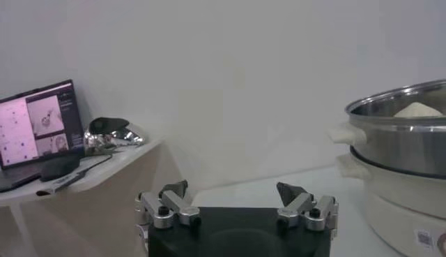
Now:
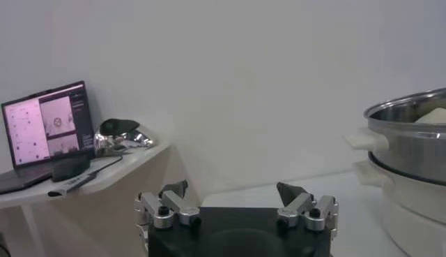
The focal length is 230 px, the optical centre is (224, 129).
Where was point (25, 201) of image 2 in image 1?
[13, 201]
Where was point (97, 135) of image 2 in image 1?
[87, 134]
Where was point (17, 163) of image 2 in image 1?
[5, 163]
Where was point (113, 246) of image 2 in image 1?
[106, 244]
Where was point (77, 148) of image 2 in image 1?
[66, 147]
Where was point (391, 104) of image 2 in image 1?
[371, 99]
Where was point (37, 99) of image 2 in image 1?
[24, 99]
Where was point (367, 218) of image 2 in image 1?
[351, 210]
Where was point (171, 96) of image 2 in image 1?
[161, 94]
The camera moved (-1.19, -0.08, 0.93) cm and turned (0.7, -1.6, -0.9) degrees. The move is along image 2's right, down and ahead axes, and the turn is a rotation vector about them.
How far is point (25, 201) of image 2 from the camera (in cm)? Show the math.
In image 1: (13, 201)
Lens distortion: small
Corrected for the turn = (13, 201) rotated by (-0.7, 1.6, 0.9) degrees = (23, 199)
Disparity in x = 23 − 25 = -2 px, too small to triangulate
Depth ≈ 45.2 cm
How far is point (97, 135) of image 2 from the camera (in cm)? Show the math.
In image 1: (87, 134)
Lens distortion: small
Corrected for the turn = (87, 134) rotated by (-0.7, 1.6, 0.9) degrees = (95, 135)
Disparity in x = 95 − 97 = -2 px, too small to triangulate
Depth ≈ 69.0 cm
